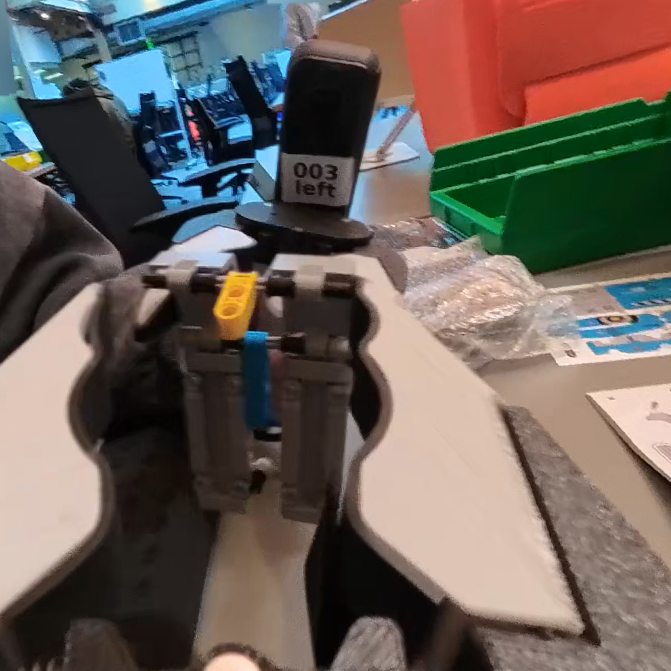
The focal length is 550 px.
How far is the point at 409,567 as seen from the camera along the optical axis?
0.225ft

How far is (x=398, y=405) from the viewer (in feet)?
0.311

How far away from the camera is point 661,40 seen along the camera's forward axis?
0.719 metres

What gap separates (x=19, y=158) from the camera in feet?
12.033

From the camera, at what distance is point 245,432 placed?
0.176 meters

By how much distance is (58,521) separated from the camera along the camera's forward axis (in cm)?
6.6

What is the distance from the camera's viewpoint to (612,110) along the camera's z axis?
0.715 m

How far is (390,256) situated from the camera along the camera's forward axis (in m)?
0.271

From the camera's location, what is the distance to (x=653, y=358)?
41.9cm
